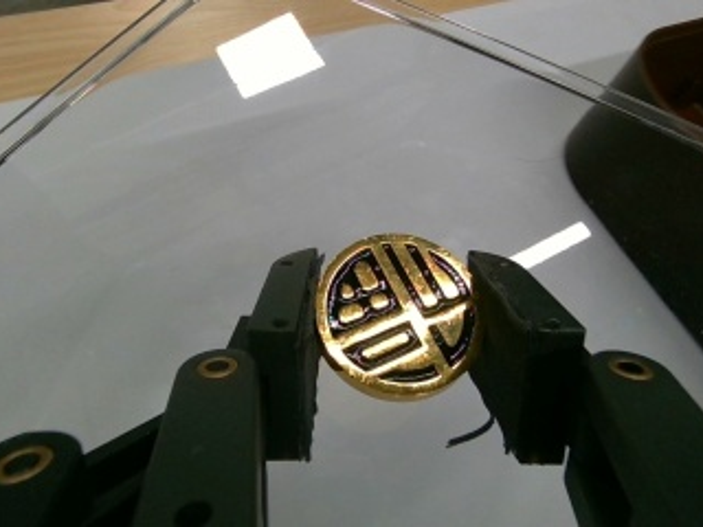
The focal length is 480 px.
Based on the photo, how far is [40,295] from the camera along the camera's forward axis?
18.0cm

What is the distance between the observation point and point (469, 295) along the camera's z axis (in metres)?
0.10

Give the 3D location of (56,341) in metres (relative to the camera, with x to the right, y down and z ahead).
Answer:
(-0.108, 0.029, 0.174)

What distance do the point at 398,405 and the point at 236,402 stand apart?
130mm

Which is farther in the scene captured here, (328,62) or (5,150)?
(328,62)

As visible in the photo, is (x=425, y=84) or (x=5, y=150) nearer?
(x=5, y=150)

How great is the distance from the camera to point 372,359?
8.8 cm

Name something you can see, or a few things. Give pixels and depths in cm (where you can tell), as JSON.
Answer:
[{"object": "clear lid", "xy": [216, 165]}, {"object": "worktop", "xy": [18, 207], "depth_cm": 19.5}, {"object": "tray", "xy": [697, 220], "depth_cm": 19.8}, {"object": "round gold knob", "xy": [396, 317], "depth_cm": 9.2}]

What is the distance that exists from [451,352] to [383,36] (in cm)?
24.6

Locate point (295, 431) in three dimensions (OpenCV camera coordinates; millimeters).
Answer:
(-9, 27, 78)

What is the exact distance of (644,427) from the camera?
5.8 centimetres

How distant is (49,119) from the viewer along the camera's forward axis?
218 mm

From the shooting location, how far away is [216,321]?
187mm

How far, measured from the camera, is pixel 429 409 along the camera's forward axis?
18.4 centimetres

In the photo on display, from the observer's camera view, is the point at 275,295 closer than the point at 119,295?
Yes

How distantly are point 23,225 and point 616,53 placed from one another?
35.6 cm

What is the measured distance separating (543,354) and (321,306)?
41 millimetres

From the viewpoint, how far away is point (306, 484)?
0.17 m
